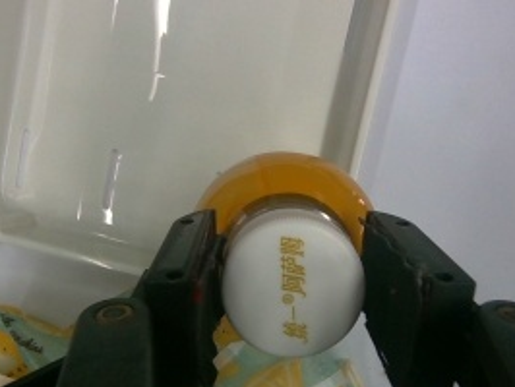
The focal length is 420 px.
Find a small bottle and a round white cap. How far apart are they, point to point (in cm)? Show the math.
Small bottle: at (289, 206), depth ≈ 9.5 cm
Round white cap: at (293, 269), depth ≈ 9.1 cm
Offset across the image ≈ 1.4 cm
Depth offset = 9.5 − 9.1 = 0.4 cm
Straight-line distance = √(offset across the image² + depth offset²) = √(1.4² + 0.4²) = 1.5 cm
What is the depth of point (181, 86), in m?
0.241
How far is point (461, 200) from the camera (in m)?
0.244
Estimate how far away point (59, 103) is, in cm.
24.5
